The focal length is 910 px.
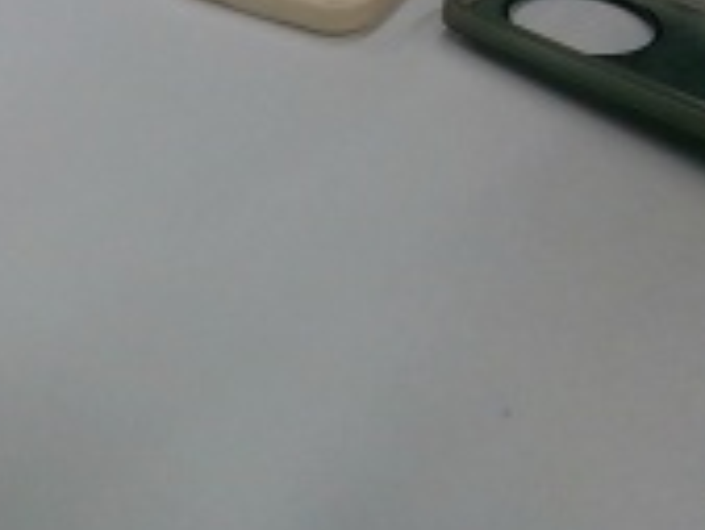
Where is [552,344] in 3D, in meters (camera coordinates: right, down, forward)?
(0.049, 0.020, 0.235)

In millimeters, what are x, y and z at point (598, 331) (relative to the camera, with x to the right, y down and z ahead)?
(62, 17, 239)

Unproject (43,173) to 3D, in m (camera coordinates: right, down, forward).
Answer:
(-0.093, -0.028, 0.263)

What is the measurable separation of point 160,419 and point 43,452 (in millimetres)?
28

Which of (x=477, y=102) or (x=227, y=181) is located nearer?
(x=227, y=181)

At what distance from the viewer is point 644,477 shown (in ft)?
0.694

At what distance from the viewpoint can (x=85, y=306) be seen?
230 mm

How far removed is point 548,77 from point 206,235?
0.440ft

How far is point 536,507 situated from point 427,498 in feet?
0.077

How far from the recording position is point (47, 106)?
284 millimetres

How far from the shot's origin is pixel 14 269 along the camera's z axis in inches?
9.32

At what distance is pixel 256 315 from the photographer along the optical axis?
23.3 centimetres

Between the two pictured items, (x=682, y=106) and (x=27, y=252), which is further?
(x=682, y=106)

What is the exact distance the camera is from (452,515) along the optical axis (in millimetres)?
200

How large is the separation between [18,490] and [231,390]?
0.054 m

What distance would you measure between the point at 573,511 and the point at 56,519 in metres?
0.112

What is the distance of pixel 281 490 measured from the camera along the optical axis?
0.200m

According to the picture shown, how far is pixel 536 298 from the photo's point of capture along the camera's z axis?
24.5 centimetres

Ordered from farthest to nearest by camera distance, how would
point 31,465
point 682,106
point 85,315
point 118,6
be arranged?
point 118,6 → point 682,106 → point 85,315 → point 31,465

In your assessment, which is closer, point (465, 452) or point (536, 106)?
point (465, 452)

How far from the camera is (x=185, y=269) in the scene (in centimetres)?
24.2

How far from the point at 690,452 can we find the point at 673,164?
4.08 inches

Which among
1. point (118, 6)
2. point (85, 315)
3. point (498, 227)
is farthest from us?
point (118, 6)
